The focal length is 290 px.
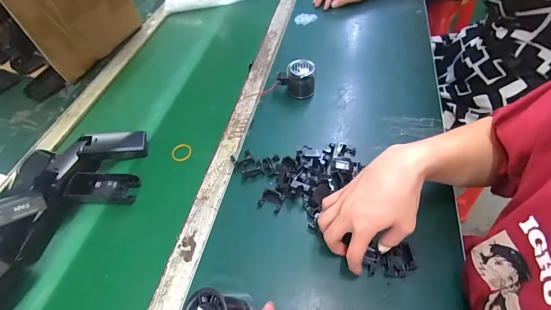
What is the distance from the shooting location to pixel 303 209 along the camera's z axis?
0.447m

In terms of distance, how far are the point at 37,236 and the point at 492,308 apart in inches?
23.20

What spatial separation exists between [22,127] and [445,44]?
41.20 inches

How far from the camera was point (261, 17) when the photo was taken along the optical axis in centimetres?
91.0

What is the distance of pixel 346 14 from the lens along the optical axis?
797 mm

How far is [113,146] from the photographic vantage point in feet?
1.634

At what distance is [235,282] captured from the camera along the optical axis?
15.19 inches

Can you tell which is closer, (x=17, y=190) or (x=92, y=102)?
(x=17, y=190)

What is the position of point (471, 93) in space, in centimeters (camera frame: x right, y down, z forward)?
(49.0, -15.2, 73.6)

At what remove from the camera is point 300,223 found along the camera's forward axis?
16.95 inches

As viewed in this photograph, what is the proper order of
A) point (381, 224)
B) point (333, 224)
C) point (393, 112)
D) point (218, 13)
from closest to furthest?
point (381, 224) < point (333, 224) < point (393, 112) < point (218, 13)

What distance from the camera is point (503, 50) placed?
2.268 feet

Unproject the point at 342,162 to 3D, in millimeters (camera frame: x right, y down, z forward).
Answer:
(110, 12, 480)

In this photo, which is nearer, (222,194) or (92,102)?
(222,194)

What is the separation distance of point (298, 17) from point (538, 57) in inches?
21.52

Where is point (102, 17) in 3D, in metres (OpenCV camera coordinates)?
(-0.402, -0.319, 0.683)

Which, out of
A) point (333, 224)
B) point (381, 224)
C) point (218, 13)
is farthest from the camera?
point (218, 13)

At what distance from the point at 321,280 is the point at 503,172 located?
0.886 feet

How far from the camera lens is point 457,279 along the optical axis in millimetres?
375

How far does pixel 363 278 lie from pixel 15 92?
795 mm

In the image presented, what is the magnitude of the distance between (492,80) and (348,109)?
41.2 centimetres

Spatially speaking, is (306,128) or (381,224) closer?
(381,224)

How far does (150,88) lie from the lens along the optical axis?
2.154ft
